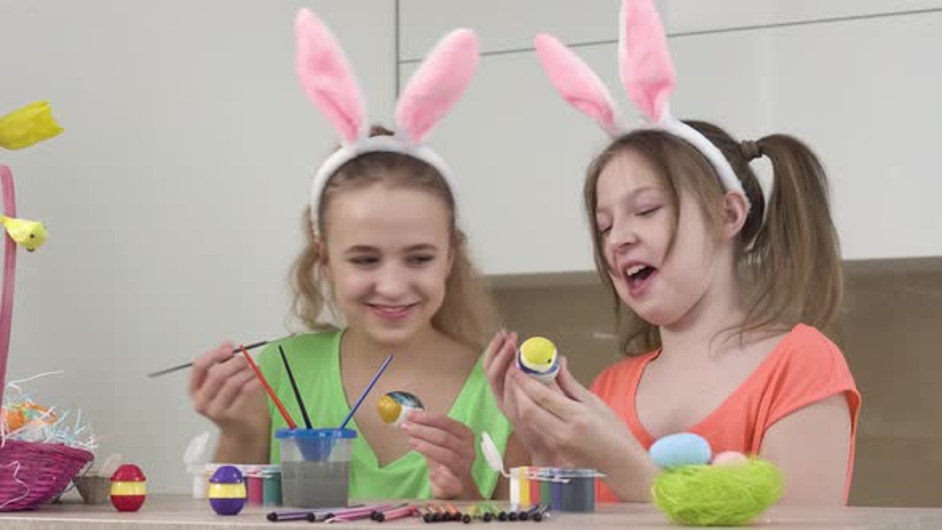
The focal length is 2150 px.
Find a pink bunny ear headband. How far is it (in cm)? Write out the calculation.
Position in the image: (352, 104)
Opposite edges: (308, 98), (460, 94)
Apparent size = √((460 − 308)² + (98 − 94)²) = 152 px
Actual size ≈ 15.7 cm
Depth = focal length × actual size ÷ apparent size = 2150 × 15.7 ÷ 152 = 222.1 cm
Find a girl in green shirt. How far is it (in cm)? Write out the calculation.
Position in the image: (377, 299)
Opposite edges: (329, 35), (372, 495)
Apparent size = √((372 − 329)² + (495 − 35)²) = 462 px
Actual size ≈ 50.2 cm
Depth = focal length × actual size ÷ apparent size = 2150 × 50.2 ÷ 462 = 233.6 cm
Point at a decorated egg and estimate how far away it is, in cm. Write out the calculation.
Position in the image: (680, 450)
Opposite edges: (649, 452), (711, 449)
Apparent size = √((711 − 649)² + (452 − 449)²) = 62 px
Actual size ≈ 5.3 cm
Depth = focal length × actual size ÷ apparent size = 2150 × 5.3 ÷ 62 = 183.8 cm
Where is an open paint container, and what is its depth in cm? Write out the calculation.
Position in the image: (545, 484)
Opposite edges: (484, 457), (594, 502)
Apparent size = √((594 − 484)² + (502 − 457)²) = 119 px
Actual size ≈ 10.1 cm
Depth = focal length × actual size ÷ apparent size = 2150 × 10.1 ÷ 119 = 182.5 cm
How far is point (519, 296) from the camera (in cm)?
295.4
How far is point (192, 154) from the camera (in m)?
2.780
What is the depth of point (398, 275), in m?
2.292
